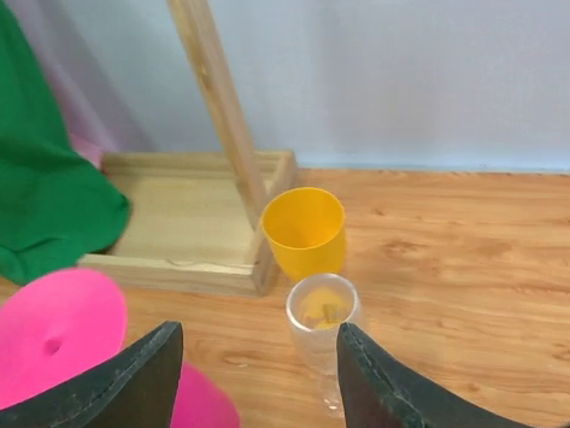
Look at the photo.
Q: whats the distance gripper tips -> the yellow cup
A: 0.369 meters.
